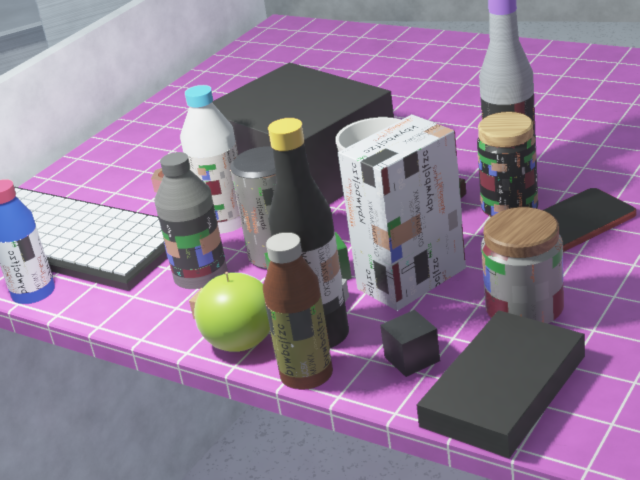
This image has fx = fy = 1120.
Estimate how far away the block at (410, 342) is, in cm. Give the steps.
Physical size ≈ 5.3 cm
Endpoints: (399, 317), (422, 369)
Size in pixels = √((422 - 399)² + (369 - 317)²) = 57 px
Depth = focal length × physical size / size in pixels = 1120 × 5.3 / 57 = 104.1 cm
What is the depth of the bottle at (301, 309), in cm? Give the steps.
Physical size ≈ 5.0 cm
Endpoints: (268, 316), (322, 306)
Size in pixels = √((322 - 268)² + (316 - 306)²) = 55 px
Depth = focal length × physical size / size in pixels = 1120 × 5.0 / 55 = 101.8 cm
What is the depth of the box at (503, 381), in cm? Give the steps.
Physical size ≈ 9.4 cm
Endpoints: (462, 351), (543, 411)
Size in pixels = √((543 - 462)² + (411 - 351)²) = 101 px
Depth = focal length × physical size / size in pixels = 1120 × 9.4 / 101 = 104.2 cm
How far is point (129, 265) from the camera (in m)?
1.252
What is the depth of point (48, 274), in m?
1.247
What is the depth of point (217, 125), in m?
1.260
